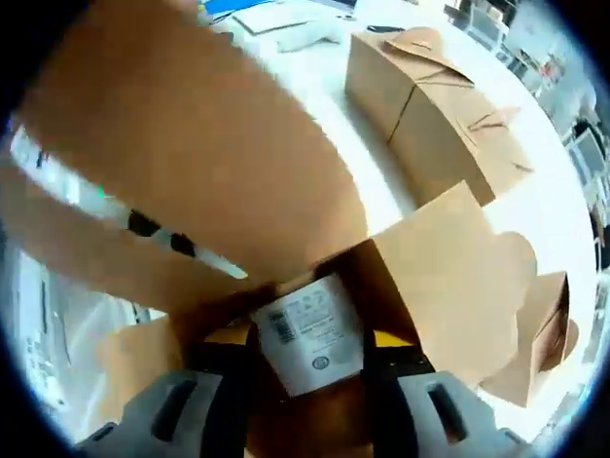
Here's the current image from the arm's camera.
The direct distance between the white table at x=331, y=131 and the spot at x=407, y=159 works out to 79 millimetres.
The spot at x=407, y=159 appears at a camera distance of 160 millimetres.
The camera is separated from the white table at x=331, y=131 by 188 millimetres.
From the lens, the spot at x=351, y=96 is about 199 millimetres away.
